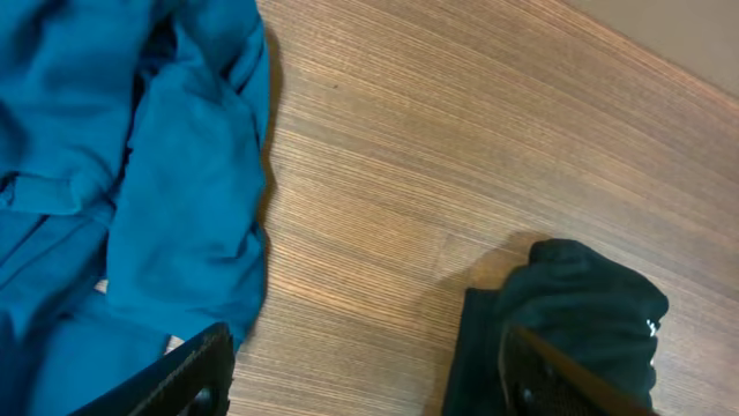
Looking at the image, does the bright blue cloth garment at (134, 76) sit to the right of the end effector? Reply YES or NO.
NO.
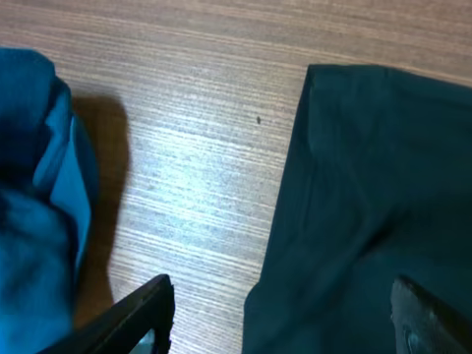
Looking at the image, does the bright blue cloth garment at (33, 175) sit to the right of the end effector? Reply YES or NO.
NO.
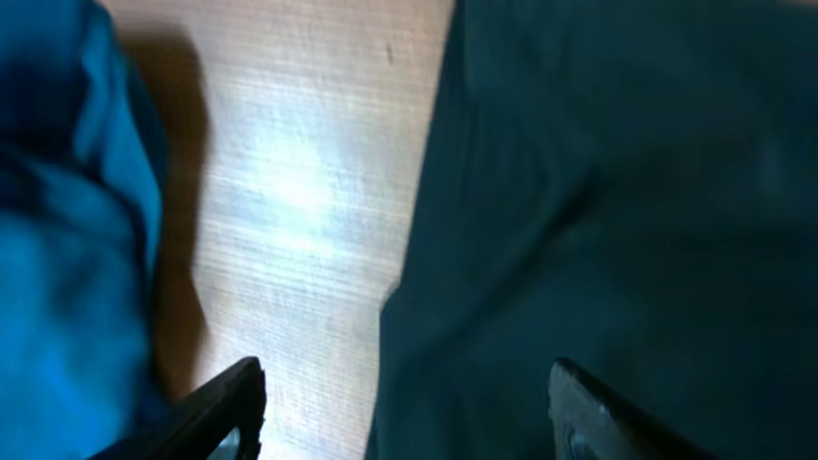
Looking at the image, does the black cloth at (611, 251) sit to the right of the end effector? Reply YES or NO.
YES.
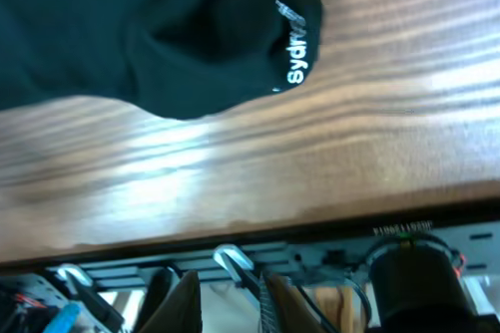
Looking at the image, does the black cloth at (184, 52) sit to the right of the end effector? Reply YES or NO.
NO.
